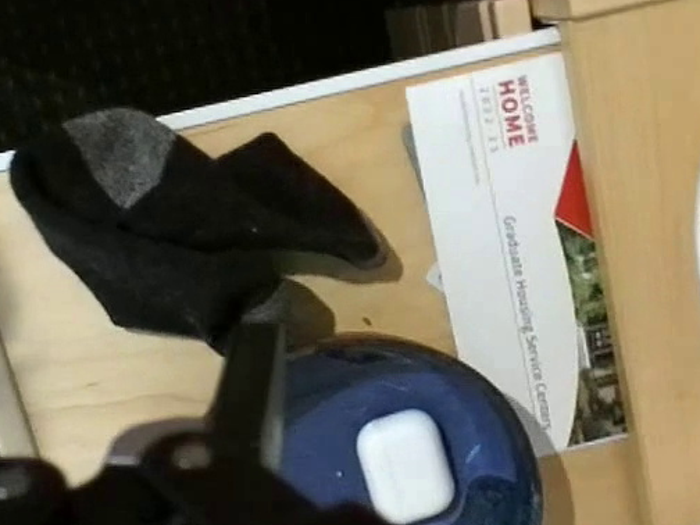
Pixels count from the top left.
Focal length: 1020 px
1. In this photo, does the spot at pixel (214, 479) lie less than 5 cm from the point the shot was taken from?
no
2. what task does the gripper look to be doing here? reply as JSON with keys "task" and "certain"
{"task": "possibly picking up or placing an item on a cluttered wooden surface", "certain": false}
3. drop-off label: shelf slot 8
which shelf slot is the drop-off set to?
shelf slot 8
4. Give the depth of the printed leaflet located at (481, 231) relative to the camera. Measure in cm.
Somewhere near 54.7 cm.
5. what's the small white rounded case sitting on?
The white case is on a round dark blue object.
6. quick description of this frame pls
A wrist-camera view of a light wooden surface with a black and grey sock, a white rounded case on a dark blue round object, and a printed housing leaflet, with dark gripper parts at the lower left.
